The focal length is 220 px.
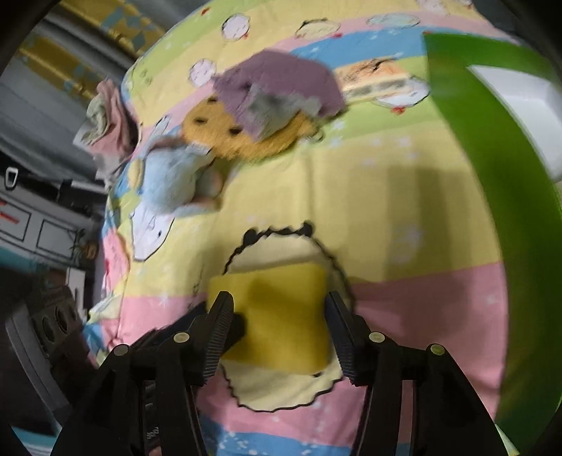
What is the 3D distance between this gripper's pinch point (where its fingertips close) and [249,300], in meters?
0.021

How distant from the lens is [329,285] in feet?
0.467

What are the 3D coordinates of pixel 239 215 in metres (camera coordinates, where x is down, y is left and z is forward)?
(-0.023, 0.037, 0.203)

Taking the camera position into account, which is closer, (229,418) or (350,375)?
(350,375)

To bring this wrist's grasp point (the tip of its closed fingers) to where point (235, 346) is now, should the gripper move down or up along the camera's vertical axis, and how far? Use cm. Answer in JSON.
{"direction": "down", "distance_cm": 3.4}

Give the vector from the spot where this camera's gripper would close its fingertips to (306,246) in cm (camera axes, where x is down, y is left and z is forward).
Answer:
(-3.2, -1.9, 3.0)

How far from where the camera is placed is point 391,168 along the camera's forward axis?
5.63 inches

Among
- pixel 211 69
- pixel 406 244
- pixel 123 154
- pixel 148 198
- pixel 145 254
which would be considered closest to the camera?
pixel 406 244

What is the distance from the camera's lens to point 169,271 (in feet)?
0.791

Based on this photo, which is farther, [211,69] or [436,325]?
[211,69]

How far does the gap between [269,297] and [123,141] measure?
67.7 cm

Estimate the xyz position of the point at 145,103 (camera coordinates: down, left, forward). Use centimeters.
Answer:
(-39.0, 38.0, 43.6)

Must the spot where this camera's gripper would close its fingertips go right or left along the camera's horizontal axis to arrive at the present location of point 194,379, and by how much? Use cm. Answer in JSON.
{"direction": "left", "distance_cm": 3.2}

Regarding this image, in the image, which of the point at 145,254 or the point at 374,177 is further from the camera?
the point at 145,254

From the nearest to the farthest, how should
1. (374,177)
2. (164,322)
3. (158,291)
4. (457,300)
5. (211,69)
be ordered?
(457,300) → (374,177) → (164,322) → (158,291) → (211,69)

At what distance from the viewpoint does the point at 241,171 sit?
22.1 centimetres

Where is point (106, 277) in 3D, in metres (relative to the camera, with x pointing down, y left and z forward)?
(0.076, 0.357, 0.340)

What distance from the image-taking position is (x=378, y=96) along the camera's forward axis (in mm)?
162

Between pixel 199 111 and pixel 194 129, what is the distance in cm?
3.1

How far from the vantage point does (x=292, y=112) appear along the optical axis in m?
0.165

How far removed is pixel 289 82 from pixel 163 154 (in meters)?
0.131

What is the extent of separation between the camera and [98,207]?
1008mm

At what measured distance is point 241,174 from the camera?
21.9cm

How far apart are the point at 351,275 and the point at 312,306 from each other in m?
0.037

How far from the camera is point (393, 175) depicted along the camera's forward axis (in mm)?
141

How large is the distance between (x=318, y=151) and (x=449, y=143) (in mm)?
118

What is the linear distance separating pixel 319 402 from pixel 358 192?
0.152 metres
